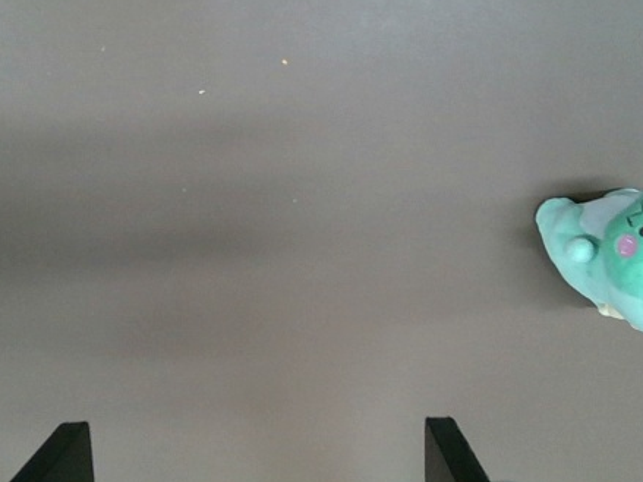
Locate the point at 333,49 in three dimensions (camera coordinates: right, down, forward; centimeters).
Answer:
(1.0, -17.8, 51.9)

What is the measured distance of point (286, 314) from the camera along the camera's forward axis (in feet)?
1.981

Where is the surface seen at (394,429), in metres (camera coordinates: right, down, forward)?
(0.082, 0.214, 0.654)

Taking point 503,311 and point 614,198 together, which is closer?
point 614,198

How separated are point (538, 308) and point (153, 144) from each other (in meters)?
0.431

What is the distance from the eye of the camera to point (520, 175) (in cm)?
56.3

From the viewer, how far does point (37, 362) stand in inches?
24.17

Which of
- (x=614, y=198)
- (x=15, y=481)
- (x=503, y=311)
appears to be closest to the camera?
(x=15, y=481)

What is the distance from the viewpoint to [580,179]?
1.858ft

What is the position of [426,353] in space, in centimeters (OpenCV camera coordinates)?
(11.3, 12.2, 62.4)

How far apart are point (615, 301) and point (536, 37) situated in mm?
245

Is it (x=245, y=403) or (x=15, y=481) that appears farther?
(x=245, y=403)

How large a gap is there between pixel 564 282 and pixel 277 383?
1.062 ft

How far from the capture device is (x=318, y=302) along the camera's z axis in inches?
23.64

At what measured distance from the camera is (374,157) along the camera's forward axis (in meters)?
0.553

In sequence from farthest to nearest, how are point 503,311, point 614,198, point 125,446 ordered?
1. point 125,446
2. point 503,311
3. point 614,198

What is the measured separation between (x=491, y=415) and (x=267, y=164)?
378 millimetres

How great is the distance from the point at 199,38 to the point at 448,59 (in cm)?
23.1

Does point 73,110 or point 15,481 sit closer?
point 15,481

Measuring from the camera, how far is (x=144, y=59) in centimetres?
51.6

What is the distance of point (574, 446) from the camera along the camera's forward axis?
0.667 m

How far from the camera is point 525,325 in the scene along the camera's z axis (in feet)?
2.022

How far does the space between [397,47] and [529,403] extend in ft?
1.361
